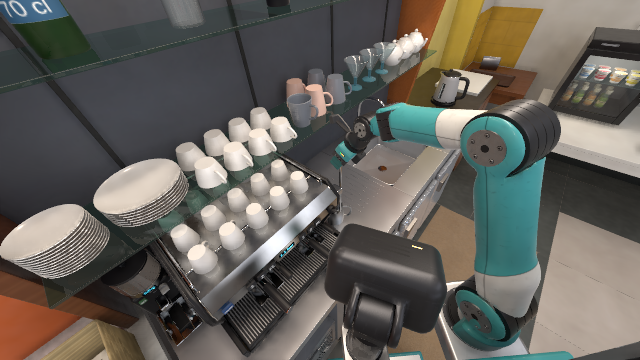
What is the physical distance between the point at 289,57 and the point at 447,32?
6.797 ft

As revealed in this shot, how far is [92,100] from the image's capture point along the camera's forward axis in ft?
1.912

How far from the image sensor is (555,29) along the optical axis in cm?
213.1

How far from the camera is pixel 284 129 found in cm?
80.5

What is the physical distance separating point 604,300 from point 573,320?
319mm

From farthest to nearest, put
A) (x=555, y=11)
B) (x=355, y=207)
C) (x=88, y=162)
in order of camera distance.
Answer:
1. (x=555, y=11)
2. (x=355, y=207)
3. (x=88, y=162)

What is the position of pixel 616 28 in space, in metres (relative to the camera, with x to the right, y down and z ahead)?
(2.292, -1.171, 1.808)

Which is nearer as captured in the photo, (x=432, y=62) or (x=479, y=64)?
(x=432, y=62)

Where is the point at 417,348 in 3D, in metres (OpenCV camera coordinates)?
(0.621, 1.073, 1.489)

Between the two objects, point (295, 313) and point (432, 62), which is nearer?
point (295, 313)

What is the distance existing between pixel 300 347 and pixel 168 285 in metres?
0.480

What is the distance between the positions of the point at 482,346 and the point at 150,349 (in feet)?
3.034

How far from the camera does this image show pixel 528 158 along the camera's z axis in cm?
29.9

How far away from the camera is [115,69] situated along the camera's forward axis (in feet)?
1.935

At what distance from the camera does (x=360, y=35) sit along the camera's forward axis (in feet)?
4.122

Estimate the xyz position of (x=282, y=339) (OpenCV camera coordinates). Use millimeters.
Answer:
(-122, 519, 761)

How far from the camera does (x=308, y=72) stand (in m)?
1.018

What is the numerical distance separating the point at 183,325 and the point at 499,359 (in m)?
0.882

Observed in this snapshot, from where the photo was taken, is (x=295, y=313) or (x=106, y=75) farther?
(x=295, y=313)

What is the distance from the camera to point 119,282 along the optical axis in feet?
2.098

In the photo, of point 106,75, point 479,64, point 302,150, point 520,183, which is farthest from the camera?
point 479,64

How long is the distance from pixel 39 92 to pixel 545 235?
119.09 inches

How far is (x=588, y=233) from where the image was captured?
6.541ft
